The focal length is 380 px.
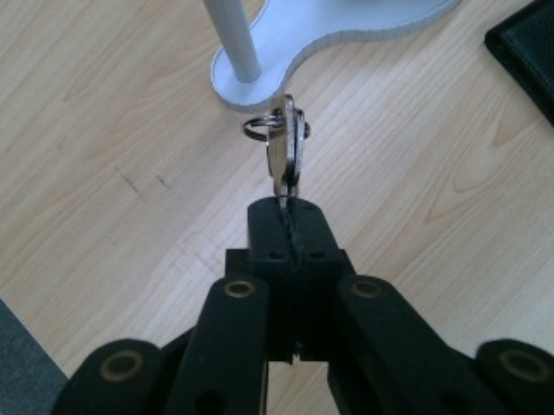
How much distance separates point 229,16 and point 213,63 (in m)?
0.083

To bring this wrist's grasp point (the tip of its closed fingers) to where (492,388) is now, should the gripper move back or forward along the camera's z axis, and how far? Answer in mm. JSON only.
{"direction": "back", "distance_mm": 56}

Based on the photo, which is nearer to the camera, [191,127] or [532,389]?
[532,389]

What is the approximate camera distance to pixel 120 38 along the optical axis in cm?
30.9

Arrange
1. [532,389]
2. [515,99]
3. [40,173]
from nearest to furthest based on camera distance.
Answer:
[532,389] → [515,99] → [40,173]

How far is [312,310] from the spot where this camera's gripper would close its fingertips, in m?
0.036

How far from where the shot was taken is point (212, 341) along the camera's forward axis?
0.058 m

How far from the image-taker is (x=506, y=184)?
0.274 m

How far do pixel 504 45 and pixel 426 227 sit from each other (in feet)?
0.442

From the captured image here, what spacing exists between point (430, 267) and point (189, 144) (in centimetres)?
20.0

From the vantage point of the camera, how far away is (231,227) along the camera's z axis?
11.21 inches

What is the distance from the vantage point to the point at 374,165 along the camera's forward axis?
28.2 centimetres

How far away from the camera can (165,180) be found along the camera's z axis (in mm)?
292

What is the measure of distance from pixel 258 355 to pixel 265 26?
0.283 meters

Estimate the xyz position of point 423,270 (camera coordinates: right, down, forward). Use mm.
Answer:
(101, 44, 272)

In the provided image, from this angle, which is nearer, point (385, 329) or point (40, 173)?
point (385, 329)

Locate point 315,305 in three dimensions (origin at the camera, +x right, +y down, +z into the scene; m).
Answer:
(0.008, 0.021, 0.081)

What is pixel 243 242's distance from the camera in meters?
0.282

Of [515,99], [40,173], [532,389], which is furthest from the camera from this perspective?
[40,173]

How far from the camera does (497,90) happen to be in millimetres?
282

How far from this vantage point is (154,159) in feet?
0.967

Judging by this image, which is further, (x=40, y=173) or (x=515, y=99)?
(x=40, y=173)

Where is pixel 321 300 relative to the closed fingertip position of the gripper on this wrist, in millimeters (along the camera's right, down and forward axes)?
(10, 13, -32)

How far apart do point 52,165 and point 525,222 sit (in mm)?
363

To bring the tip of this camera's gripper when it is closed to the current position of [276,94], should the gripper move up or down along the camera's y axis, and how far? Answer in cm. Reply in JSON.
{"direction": "up", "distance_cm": 9.2}

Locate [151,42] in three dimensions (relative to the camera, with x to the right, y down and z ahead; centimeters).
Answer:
(-10.6, -14.0, 30.6)

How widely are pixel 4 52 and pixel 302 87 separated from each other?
0.892 feet
